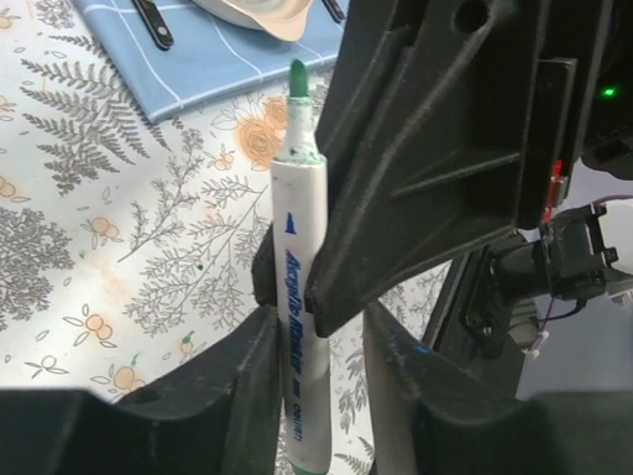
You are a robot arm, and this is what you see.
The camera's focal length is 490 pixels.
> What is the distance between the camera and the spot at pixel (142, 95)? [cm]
34.1
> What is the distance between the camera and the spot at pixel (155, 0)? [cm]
37.8
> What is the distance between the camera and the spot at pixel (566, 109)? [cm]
13.4
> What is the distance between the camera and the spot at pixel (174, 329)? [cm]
31.3
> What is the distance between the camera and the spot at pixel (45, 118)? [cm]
30.4
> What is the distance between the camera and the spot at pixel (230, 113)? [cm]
39.7
